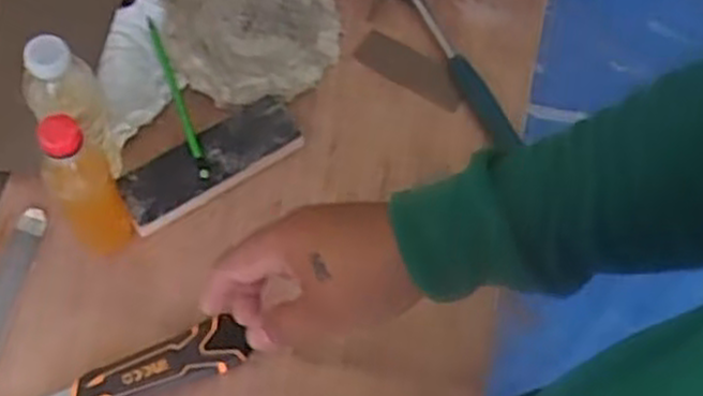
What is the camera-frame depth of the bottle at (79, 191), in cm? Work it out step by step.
Edge pixels: (53, 114), (109, 254)
Actual size across the view ≈ 12.4 cm
Apparent size = √((109 - 53)² + (254 - 114)²) = 151 px
Focal length ≈ 860 px
Depth = focal length · actual size / apparent size = 860 · 12.4 / 151 = 70.6 cm
